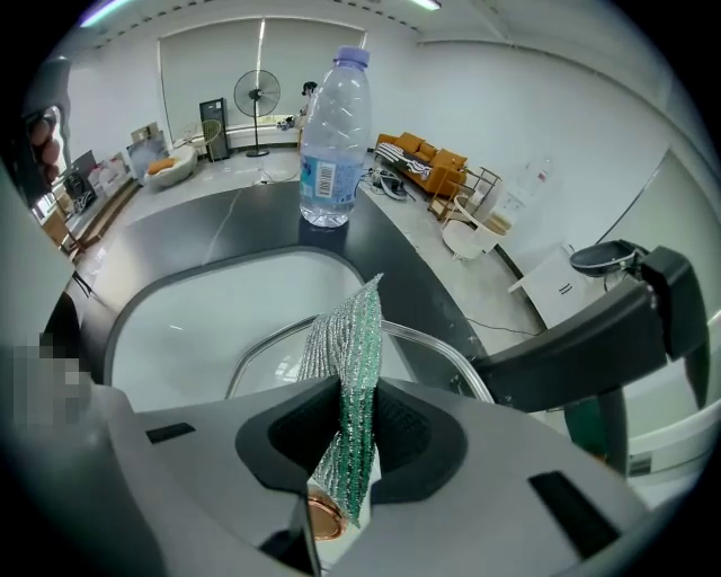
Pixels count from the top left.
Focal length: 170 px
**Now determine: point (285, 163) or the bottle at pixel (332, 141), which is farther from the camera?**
My answer is point (285, 163).

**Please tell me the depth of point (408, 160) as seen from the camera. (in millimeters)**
I'd say 2064 millimeters.

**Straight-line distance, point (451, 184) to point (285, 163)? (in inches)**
90.9 inches

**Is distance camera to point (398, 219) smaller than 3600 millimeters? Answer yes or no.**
yes

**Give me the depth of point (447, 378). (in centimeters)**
It's roughly 13.0 centimeters from the lens.

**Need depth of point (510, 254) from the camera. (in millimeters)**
Estimated at 1701 millimeters.

